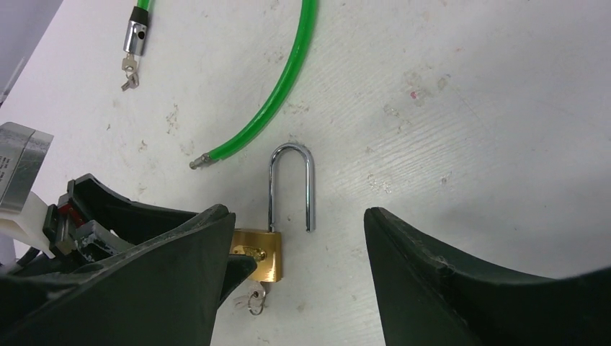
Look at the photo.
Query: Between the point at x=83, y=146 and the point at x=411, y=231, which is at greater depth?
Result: the point at x=83, y=146
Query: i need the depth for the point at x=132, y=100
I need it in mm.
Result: 430 millimeters
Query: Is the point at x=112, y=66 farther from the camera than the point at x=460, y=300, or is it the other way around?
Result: the point at x=112, y=66
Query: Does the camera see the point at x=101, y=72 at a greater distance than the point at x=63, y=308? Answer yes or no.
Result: yes
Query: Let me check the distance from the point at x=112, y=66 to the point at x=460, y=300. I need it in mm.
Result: 539 millimeters
